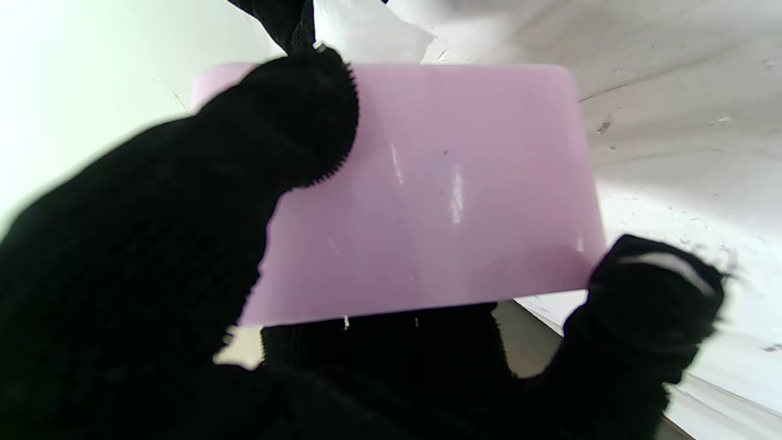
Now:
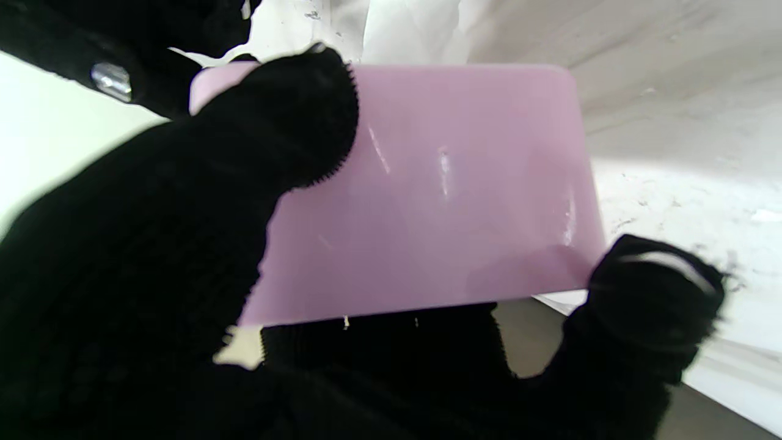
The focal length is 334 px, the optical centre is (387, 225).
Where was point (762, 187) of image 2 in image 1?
out of view
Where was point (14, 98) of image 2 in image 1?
[39, 38]
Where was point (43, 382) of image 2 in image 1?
on the gripper
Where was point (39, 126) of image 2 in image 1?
[60, 70]
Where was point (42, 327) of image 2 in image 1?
on the gripper
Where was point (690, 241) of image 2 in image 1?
hidden
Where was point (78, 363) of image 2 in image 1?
on the gripper
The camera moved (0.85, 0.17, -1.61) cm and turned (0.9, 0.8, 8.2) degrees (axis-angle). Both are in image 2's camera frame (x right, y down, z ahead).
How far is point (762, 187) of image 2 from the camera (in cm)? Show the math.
Same point in image 1: out of view, so can't triangulate
Estimated depth ≈ 15.1 cm
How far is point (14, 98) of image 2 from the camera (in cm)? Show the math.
Same point in image 1: (39, 38)
Lens distortion: too large to triangulate
Estimated depth ≈ 47.5 cm
